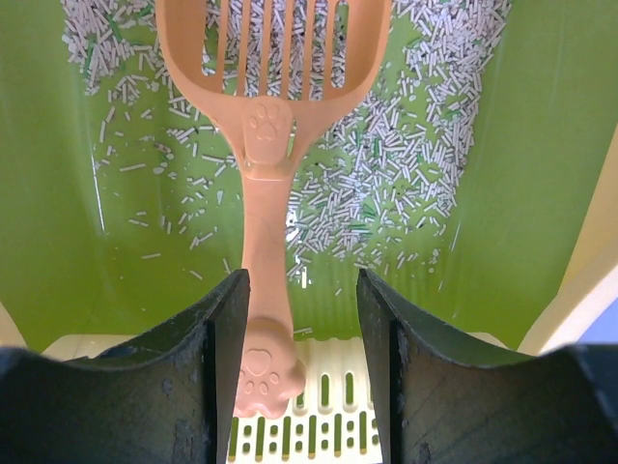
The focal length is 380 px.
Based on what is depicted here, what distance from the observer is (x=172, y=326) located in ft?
0.305

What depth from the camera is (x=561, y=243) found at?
177 mm

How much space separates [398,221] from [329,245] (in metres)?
0.047

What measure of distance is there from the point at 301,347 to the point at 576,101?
0.174m

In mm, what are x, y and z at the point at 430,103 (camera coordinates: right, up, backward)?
(72, 76, -222)

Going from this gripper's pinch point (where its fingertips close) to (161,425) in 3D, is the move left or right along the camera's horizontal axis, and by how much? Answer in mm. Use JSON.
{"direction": "left", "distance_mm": 22}

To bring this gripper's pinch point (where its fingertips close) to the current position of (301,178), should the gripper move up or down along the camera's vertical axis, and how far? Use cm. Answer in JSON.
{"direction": "up", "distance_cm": 5.1}

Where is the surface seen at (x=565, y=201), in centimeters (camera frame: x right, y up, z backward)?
(12.3, 1.5, -17.8)

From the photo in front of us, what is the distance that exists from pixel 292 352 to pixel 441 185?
14.5 cm

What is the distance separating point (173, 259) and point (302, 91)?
5.10 inches

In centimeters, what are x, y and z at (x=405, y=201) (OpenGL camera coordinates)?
(6.2, 2.0, -24.1)

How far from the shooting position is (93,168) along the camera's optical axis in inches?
8.43

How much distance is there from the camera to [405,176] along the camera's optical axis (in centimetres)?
23.5

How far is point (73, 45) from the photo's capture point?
0.191m

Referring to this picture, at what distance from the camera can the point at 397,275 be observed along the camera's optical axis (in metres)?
0.260

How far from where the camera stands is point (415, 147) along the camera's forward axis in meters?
0.230

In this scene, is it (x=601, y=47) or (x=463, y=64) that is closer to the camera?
(x=601, y=47)

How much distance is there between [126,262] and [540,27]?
0.267 m

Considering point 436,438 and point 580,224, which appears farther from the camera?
point 580,224

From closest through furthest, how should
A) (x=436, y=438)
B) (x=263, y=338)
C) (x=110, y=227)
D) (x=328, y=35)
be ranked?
(x=436, y=438), (x=263, y=338), (x=328, y=35), (x=110, y=227)

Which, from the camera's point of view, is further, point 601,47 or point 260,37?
point 260,37

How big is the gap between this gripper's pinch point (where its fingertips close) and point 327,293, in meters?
0.113

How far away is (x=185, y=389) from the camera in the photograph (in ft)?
0.238

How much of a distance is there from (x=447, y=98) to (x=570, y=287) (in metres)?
0.126

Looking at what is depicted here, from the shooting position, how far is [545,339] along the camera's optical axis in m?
0.160

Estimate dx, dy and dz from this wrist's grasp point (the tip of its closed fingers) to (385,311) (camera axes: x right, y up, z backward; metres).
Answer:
(0.023, -0.003, 0.047)

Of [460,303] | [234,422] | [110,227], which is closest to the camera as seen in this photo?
[234,422]
